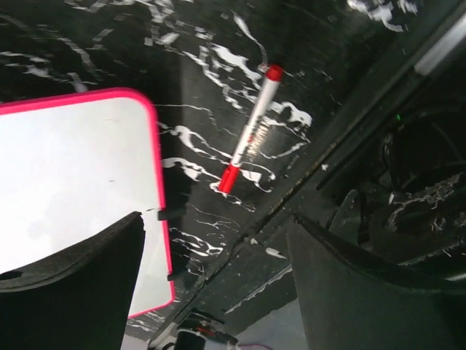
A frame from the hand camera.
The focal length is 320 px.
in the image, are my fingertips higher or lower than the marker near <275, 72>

lower

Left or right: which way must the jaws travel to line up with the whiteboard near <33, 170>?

left

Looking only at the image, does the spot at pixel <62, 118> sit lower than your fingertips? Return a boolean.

false

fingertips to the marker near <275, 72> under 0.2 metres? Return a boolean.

true

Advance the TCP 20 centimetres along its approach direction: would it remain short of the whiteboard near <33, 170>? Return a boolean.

false

